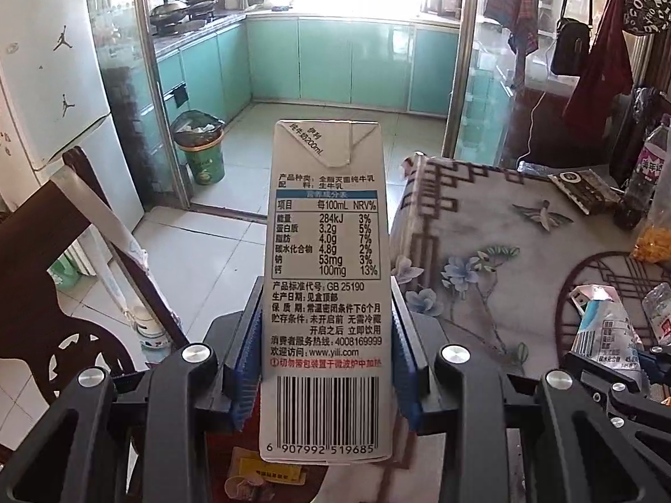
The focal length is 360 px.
Question: The white milk carton width? Measure in cm. Roughly is fine.
Answer: ~4 centimeters

